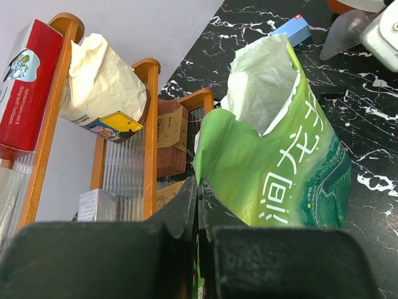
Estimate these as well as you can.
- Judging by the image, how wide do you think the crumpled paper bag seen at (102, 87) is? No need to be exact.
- 116 millimetres.
